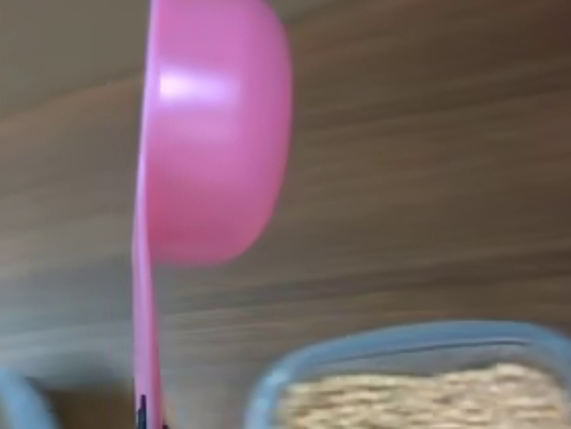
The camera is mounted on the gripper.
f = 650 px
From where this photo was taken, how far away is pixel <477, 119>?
44 centimeters.

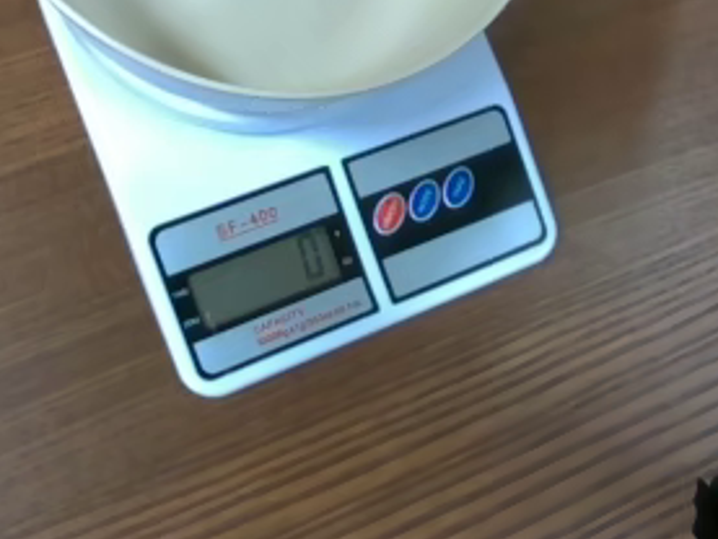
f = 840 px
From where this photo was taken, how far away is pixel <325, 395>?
31 centimeters.

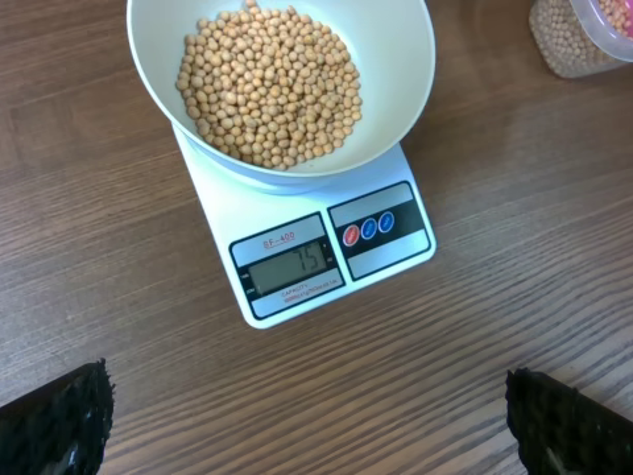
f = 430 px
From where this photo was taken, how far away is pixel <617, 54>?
32 centimeters.

